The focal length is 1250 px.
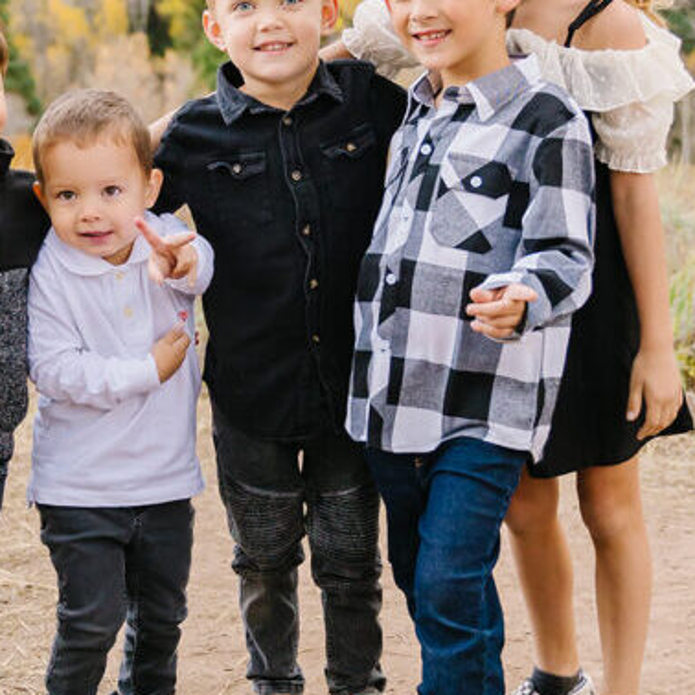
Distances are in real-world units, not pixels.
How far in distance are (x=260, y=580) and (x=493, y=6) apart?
1343 millimetres

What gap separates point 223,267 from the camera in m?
2.65

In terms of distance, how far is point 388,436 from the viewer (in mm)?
2305

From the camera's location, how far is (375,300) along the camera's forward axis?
235cm

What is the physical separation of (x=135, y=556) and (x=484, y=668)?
84 centimetres

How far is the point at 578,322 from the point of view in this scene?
255 cm

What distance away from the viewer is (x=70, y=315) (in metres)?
2.56

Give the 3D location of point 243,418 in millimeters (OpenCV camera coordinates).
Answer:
(-223, 151, 2679)

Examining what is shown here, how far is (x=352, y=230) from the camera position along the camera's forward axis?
2.60m

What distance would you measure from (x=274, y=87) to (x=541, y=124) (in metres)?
0.61

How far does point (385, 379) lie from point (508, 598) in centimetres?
193

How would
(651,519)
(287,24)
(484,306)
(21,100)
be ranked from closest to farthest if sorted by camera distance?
(484,306) < (287,24) < (651,519) < (21,100)

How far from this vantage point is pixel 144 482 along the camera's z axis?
261cm

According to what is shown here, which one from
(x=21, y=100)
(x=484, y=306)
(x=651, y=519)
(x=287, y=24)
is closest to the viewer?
(x=484, y=306)

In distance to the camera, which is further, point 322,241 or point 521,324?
point 322,241

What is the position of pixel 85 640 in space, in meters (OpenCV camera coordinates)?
(-0.54, 0.61, 2.61)

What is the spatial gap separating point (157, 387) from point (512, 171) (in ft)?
2.83

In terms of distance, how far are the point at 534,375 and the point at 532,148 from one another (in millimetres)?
407

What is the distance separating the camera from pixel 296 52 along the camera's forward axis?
252 cm

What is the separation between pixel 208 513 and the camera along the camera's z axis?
4.84 meters

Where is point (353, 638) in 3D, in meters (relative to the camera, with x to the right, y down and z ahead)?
(0.01, 0.66, 2.87)

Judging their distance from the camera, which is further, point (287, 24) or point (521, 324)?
point (287, 24)

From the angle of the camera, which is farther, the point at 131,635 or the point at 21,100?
the point at 21,100
